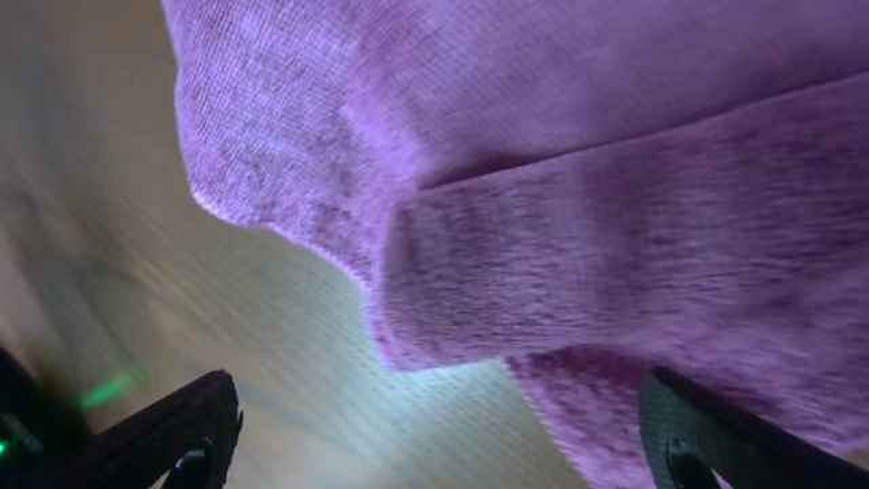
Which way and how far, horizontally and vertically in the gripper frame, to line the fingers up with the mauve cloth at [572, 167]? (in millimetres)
33 millimetres to the right, 44 millimetres up
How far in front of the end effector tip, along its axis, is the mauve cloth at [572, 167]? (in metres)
about 0.030 metres
